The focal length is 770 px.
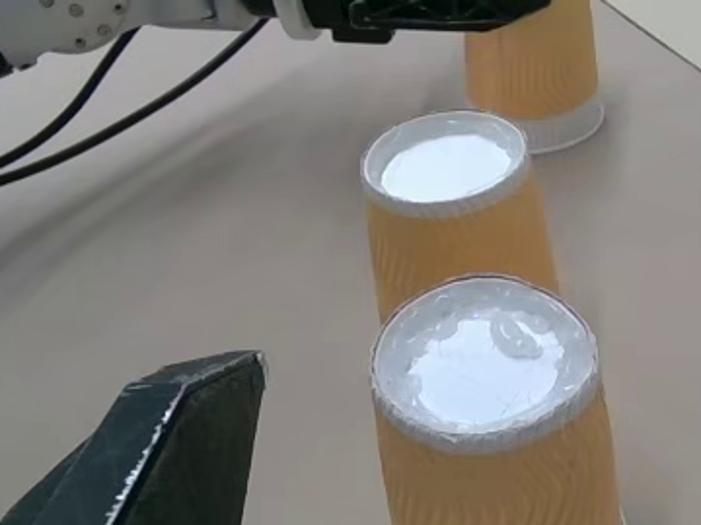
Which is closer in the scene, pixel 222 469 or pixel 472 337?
pixel 222 469

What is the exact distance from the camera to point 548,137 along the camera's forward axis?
0.374 m

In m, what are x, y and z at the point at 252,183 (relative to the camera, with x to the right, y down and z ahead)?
(-0.050, -0.040, 0.413)

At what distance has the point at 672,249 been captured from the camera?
308mm

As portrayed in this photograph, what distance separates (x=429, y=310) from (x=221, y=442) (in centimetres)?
10.9

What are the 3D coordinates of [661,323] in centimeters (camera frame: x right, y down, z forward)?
(11.7, 2.3, 27.9)

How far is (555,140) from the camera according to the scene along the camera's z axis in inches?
14.80

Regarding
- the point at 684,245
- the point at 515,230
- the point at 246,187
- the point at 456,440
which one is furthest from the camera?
the point at 246,187

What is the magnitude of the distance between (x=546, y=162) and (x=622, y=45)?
4.88 inches

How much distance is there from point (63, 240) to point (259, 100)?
144mm

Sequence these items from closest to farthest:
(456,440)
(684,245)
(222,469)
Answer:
(222,469) → (456,440) → (684,245)

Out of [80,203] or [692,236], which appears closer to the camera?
[692,236]

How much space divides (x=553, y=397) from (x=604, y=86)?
302mm

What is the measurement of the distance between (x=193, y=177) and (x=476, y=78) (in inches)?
6.30

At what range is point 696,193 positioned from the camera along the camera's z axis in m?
0.332

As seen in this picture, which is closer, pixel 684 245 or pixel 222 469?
pixel 222 469

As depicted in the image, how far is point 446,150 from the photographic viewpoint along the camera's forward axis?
24.4 centimetres

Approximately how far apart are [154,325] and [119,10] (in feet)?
0.463

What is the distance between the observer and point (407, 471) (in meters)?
0.170

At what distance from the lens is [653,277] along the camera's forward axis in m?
0.298

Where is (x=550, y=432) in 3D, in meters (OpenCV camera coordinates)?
(0.042, 0.036, 0.156)

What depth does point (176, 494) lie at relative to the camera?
70 mm

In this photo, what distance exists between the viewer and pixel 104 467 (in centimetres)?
6.6
